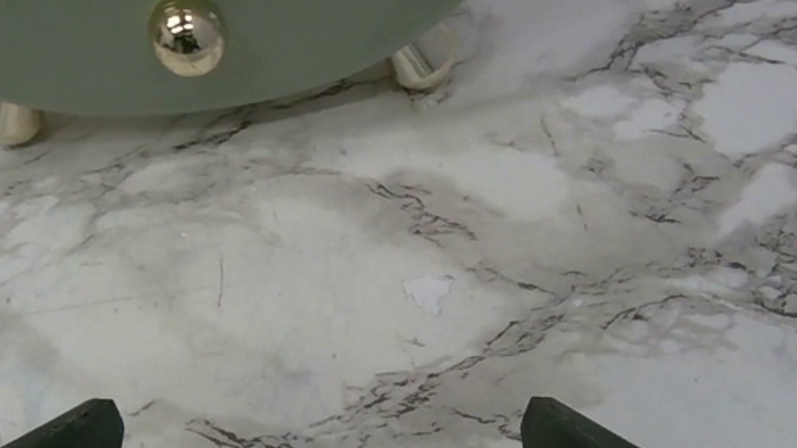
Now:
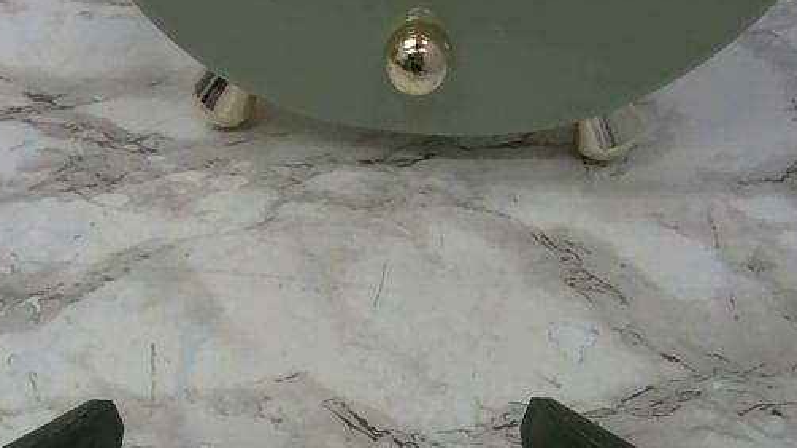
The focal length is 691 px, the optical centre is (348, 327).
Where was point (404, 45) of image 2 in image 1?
[167, 24]
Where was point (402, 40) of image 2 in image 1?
[164, 19]
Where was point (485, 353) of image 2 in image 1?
[342, 329]
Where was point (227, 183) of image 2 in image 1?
[35, 207]
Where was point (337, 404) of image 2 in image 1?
[200, 423]
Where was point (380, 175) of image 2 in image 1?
[198, 159]
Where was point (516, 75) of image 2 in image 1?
[303, 26]
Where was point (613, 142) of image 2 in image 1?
[431, 66]
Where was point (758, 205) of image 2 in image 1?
[588, 100]
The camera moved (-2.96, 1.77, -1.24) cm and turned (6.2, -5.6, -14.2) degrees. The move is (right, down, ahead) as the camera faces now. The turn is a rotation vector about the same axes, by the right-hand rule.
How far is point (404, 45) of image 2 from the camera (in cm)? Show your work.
Same point in image 1: (167, 24)
Lens distortion: small
Without the rotation = (167, 24) rotated by (-6.2, 5.6, 14.2) degrees = (309, 88)
Shift in x = 309 - 404 = -95 px
Pixels from centre = 309 - 348 = -39 px
Depth = (focal length * move right - pixels from centre * move ahead) / shift = (691 * (-2.96) - (-39) * (-1.24)) / (-95) = (-2045.36 - 48.36) / (-95) = -2093.72 / (-95) = 22.0 cm
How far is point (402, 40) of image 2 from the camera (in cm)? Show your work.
Same point in image 1: (164, 19)
Lens distortion: small
Without the rotation = (164, 19) rotated by (-6.2, 5.6, 14.2) degrees = (307, 83)
Shift in x = 307 - 402 = -95 px
Pixels from centre = 307 - 348 = -41 px
Depth = (focal length * move right - pixels from centre * move ahead) / shift = (691 * (-2.96) - (-41) * (-1.24)) / (-95) = (-2045.36 - 50.84) / (-95) = -2096.2 / (-95) = 22.1 cm
